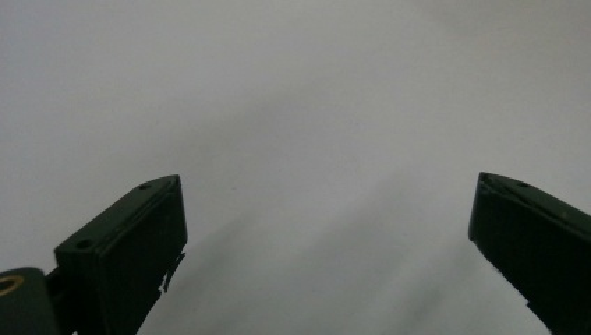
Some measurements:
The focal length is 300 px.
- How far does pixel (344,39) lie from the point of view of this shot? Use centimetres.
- about 18.3 centimetres
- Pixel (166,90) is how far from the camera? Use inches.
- about 6.1 inches
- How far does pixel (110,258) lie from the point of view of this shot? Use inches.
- about 2.3 inches
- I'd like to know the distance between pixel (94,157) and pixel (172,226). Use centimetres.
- about 8.0 centimetres
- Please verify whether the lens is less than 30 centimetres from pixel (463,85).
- yes
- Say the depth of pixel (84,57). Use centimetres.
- about 16.5 centimetres
